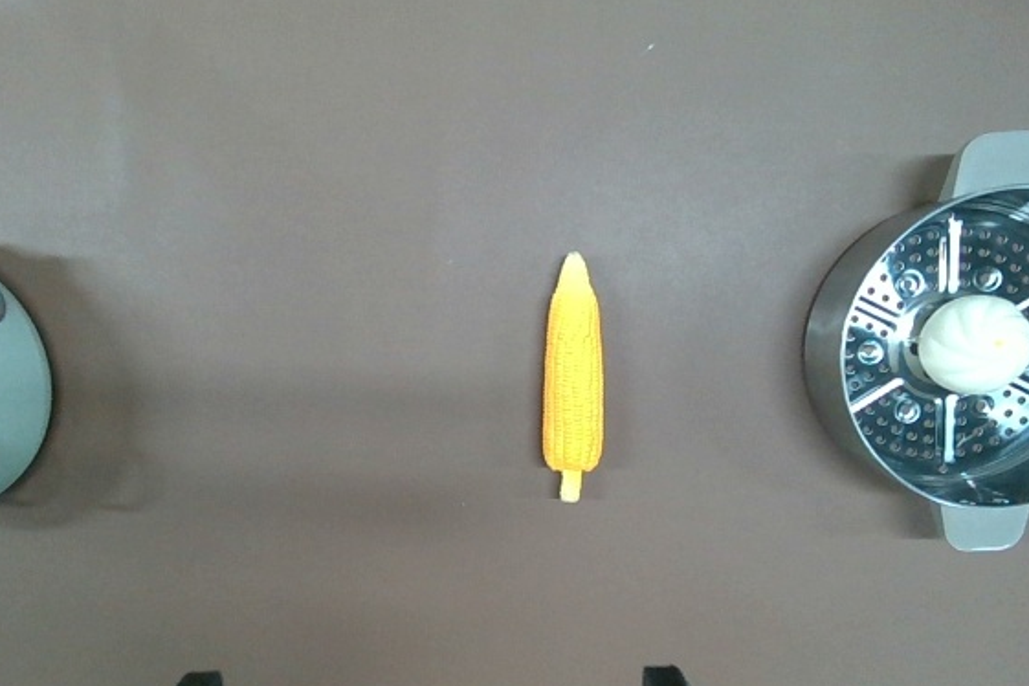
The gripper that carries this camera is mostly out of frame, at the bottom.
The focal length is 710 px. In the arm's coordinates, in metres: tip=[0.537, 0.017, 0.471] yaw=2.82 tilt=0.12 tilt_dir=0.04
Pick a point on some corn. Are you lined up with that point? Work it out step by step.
Corn: pixel (575, 376)
Going straight down, the gripper lands at: (523, 405)
Offset right in the image: about 0.044 m
Offset up in the image: about 0.029 m
Image right, in the arm's axes = (cos(yaw), sin(yaw)) = (cos(2.82), sin(2.82)) = (-0.949, 0.316)
Image up, in the arm's axes = (-sin(yaw), cos(yaw)) = (-0.316, -0.949)
Move = offset right * image right + offset up * image up = 0.044 * (-0.949, 0.316) + 0.029 * (-0.316, -0.949) = (-0.051, -0.014) m
New position = tip + move = (0.537, 0.017) + (-0.051, -0.014) = (0.486, 0.003) m
Length of the move = sqrt((-0.051)^2 + (-0.014)^2) = 0.053 m
Lined up (within 0.02 m)? 0.053 >= 0.02, so no
